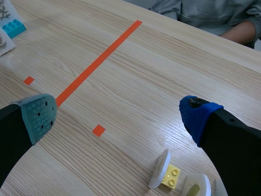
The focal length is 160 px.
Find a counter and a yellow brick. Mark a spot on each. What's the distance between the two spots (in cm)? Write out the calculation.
Counter: at (163, 81), depth: about 36.9 cm
Yellow brick: at (172, 176), depth: about 25.6 cm
Offset in the image plane: about 16.5 cm
Depth offset = 36.9 - 25.6 = 11.3 cm
Straight-line distance = sqrt(offset in the image plane^2 + depth offset^2) = sqrt(16.5^2 + 11.3^2) = 20.0 cm
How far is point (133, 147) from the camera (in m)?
0.298
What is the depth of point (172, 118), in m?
0.325
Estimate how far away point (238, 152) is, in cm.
7.0
